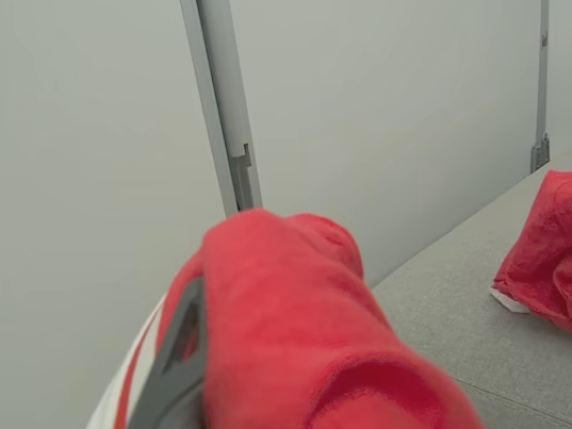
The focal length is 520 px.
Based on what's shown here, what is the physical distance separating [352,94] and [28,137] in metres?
0.560

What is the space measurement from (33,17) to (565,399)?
0.612 metres

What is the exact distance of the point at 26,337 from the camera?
0.563 meters

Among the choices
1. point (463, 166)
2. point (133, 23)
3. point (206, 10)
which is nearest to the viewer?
point (133, 23)

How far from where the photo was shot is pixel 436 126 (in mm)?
1144

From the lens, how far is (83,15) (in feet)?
1.877

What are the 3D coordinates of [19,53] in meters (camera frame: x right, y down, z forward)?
(-0.274, -0.166, 0.527)

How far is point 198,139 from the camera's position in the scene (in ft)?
2.338

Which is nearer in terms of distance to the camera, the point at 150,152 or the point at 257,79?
the point at 150,152

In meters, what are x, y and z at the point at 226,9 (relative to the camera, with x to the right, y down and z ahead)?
(-0.080, -0.274, 0.714)

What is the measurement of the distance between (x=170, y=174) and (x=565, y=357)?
0.486 m

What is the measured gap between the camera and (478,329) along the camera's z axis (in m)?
0.518

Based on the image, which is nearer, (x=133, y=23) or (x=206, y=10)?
(x=133, y=23)

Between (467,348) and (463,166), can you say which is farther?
(463,166)

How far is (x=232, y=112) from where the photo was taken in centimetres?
75.2

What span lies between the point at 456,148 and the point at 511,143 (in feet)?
0.961

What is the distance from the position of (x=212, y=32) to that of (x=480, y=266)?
453 millimetres

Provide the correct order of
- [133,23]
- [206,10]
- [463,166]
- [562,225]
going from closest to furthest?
[562,225]
[133,23]
[206,10]
[463,166]

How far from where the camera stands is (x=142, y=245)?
2.181ft

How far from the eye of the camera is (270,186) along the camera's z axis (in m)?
0.823

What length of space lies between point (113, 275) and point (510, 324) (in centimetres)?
45.1

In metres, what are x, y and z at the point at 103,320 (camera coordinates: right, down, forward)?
(-0.230, 0.135, 0.636)

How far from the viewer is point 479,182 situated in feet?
4.411
